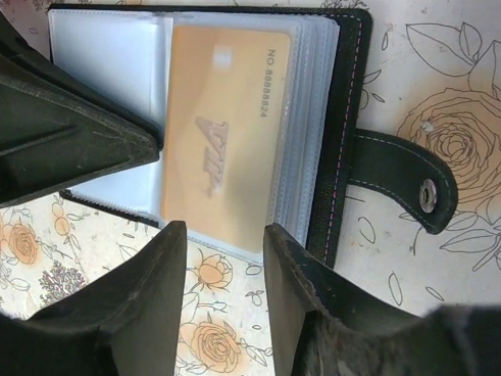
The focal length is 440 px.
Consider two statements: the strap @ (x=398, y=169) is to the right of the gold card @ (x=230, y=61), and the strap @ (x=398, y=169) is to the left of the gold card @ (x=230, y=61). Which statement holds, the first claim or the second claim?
the first claim

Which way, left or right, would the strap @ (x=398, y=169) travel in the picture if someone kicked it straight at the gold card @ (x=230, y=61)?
left

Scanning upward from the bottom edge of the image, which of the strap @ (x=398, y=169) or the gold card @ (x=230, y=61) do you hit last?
the gold card

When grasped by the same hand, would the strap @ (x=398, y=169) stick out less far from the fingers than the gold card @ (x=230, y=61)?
yes

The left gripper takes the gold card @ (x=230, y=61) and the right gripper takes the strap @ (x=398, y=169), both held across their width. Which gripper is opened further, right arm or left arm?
left arm

